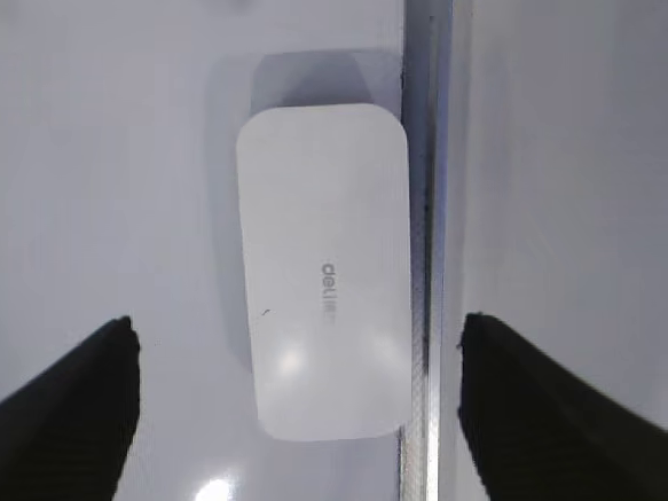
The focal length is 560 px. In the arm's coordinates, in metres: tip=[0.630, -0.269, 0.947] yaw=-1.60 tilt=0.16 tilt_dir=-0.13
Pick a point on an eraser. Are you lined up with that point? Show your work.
Eraser: pixel (324, 272)
Going straight down, the gripper lands at: (289, 232)
Error right in the picture ≈ 0.013 m
Error up in the picture ≈ -0.016 m
Picture right, in the arm's axes = (cos(yaw), sin(yaw)) = (cos(-1.60), sin(-1.60)) = (-0.029, -1.000)
Picture up, in the arm's axes = (-sin(yaw), cos(yaw)) = (1.000, -0.029)
Move = error right × picture right + error up × picture up = 0.013 × (-0.029, -1.000) + (-0.016) × (1.000, -0.029) = (-0.016, -0.013) m
Target = tip + move = (0.630, -0.269) + (-0.016, -0.013) = (0.614, -0.282) m
Distance to move = √((-0.016)² + (-0.013)²) = 0.021 m
Lined up (within 0.02 m)? 0.021 ≥ 0.02, so no
